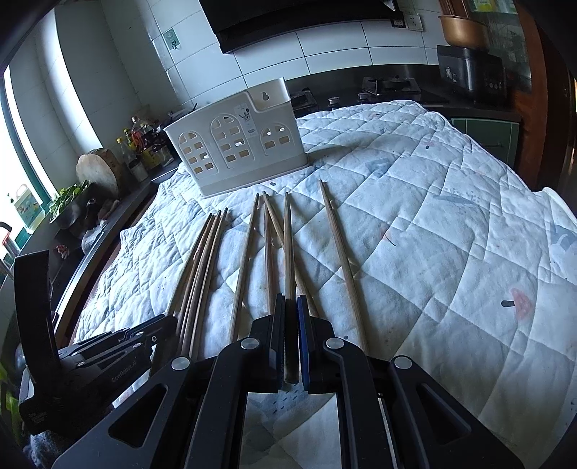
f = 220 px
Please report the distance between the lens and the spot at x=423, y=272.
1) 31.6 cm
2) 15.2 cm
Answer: 2
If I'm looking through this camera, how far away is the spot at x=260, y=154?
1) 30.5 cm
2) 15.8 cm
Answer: 1
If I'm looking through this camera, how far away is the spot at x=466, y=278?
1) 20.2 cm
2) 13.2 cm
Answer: 2
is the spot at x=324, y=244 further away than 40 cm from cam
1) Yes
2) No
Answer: 2
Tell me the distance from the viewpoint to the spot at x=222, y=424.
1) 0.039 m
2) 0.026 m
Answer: 1
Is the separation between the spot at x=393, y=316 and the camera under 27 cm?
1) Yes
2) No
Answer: 1
